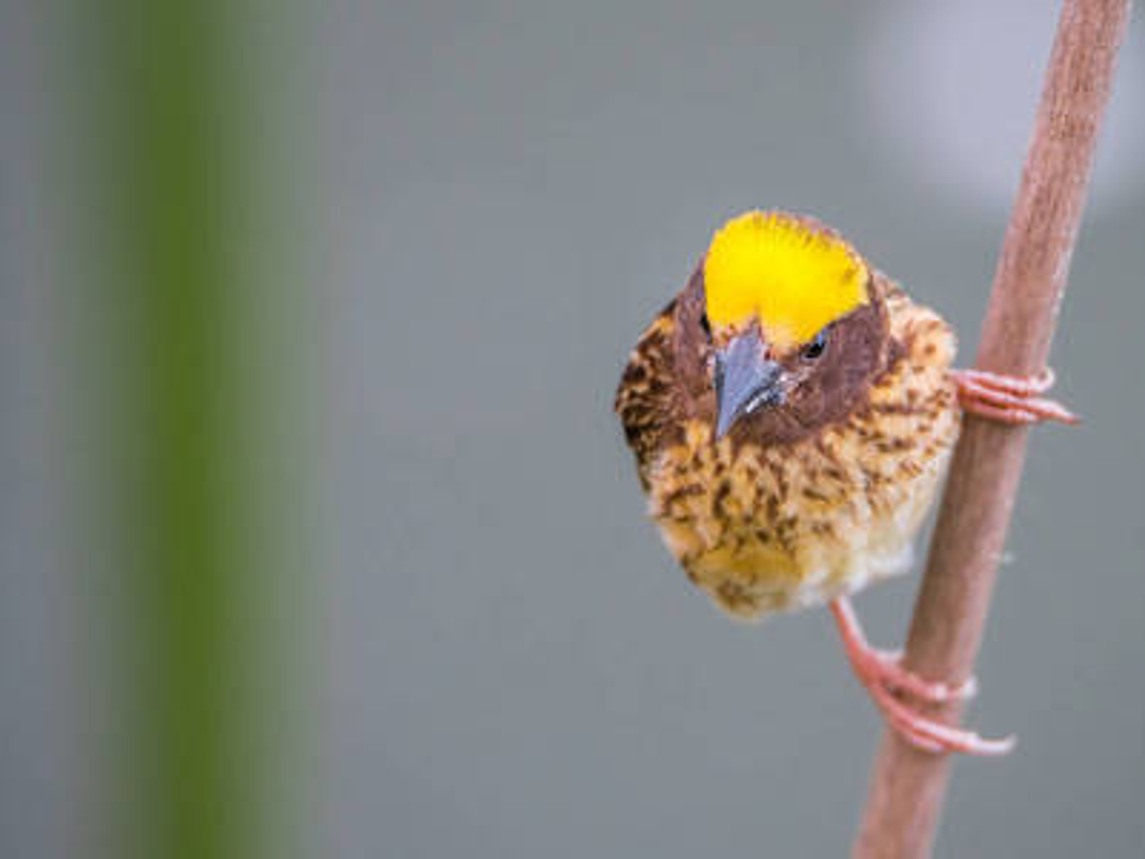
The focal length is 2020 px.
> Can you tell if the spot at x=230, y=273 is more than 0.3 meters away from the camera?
No.
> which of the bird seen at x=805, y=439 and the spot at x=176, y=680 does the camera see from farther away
The bird seen at x=805, y=439.
